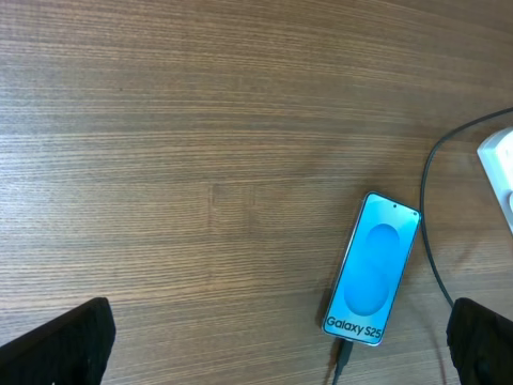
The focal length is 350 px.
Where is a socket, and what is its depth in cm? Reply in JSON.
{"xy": [509, 153], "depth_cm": 37.4}
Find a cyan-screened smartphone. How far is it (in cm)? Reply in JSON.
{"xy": [385, 230], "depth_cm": 35.0}
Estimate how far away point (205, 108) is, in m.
0.300
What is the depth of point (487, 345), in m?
0.079
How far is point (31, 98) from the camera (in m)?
0.259
